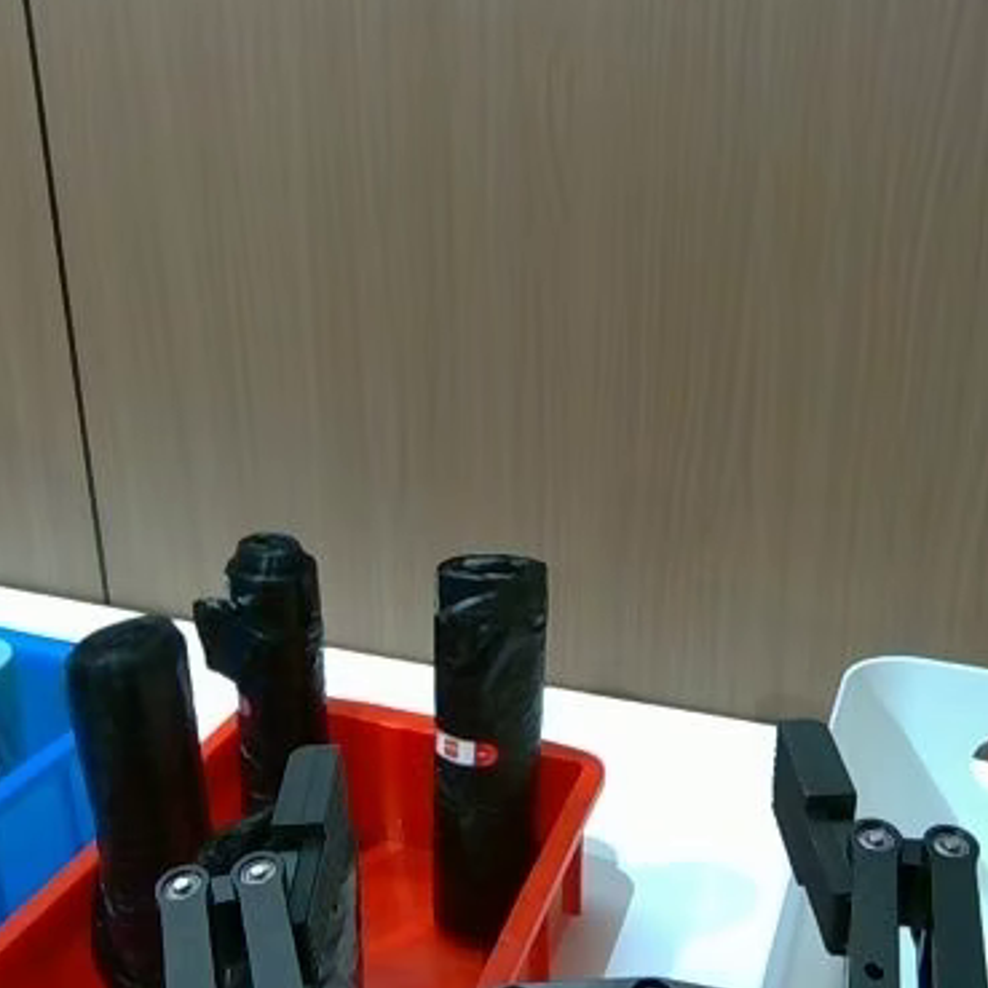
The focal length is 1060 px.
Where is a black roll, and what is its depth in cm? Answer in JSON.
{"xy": [491, 622], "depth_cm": 41.5}
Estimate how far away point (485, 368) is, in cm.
60.5
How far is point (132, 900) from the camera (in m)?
0.38
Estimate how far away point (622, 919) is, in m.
0.47
